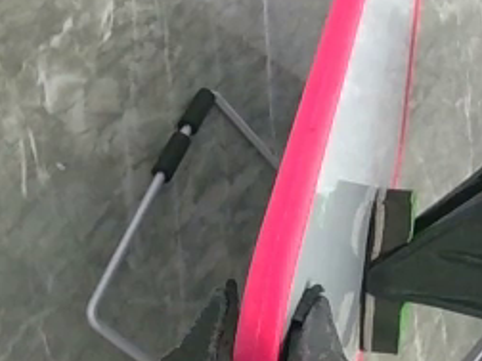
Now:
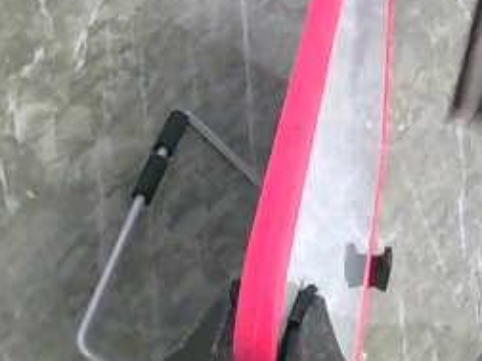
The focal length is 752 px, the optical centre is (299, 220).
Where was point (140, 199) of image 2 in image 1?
[160, 177]
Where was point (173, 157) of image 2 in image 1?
[196, 134]
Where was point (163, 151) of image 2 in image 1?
[187, 129]
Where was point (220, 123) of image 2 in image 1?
[241, 97]
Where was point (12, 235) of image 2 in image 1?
[43, 207]
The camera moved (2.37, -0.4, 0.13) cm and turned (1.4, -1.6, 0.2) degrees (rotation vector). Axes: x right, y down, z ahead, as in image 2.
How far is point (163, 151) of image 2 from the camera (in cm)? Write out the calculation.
In image 1: (187, 129)
Lens distortion: small
Corrected for the turn = (187, 129) rotated by (-1.4, 1.6, -0.2) degrees = (208, 148)
Shift in x = 208 - 163 = 45 px
Pixels from centre = 208 - 299 = -91 px
Depth = (focal length * move right - pixels from centre * move ahead) / shift = (752 * 2.37 - (-91) * 0.13) / 45 = (1782.24 - (-11.83)) / 45 = 1794.07 / 45 = 39.9 cm
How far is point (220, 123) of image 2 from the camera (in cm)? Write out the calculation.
In image 1: (241, 97)
Lens distortion: small
Corrected for the turn = (241, 97) rotated by (-1.4, 1.6, -0.2) degrees = (262, 116)
Shift in x = 262 - 220 = 42 px
Pixels from centre = 262 - 299 = -37 px
Depth = (focal length * move right - pixels from centre * move ahead) / shift = (752 * 2.37 - (-37) * 0.13) / 42 = (1782.24 - (-4.81)) / 42 = 1787.05 / 42 = 42.5 cm
